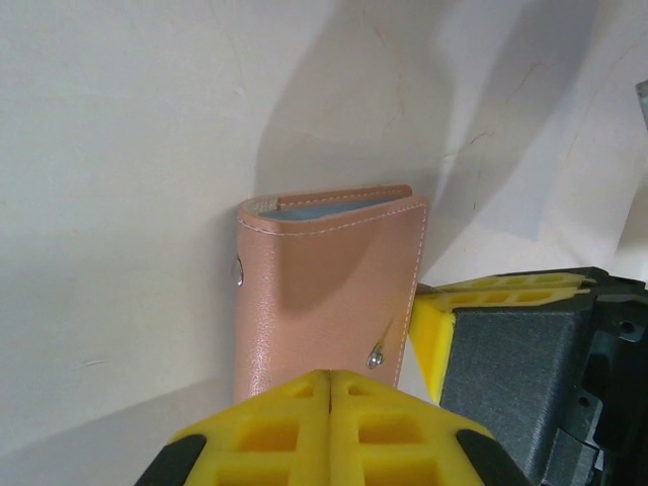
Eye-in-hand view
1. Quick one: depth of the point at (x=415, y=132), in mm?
145 mm or so.
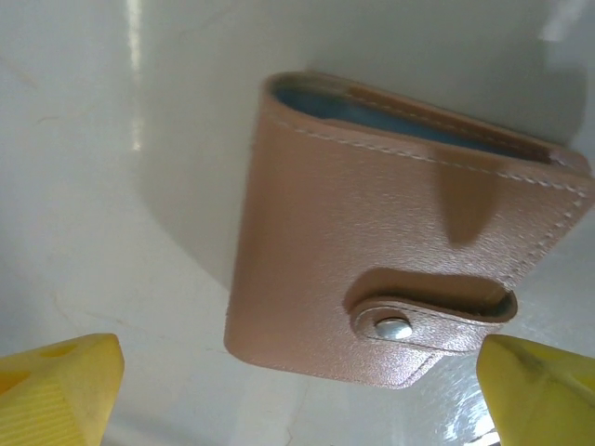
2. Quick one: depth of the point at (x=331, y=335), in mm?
115 mm or so.
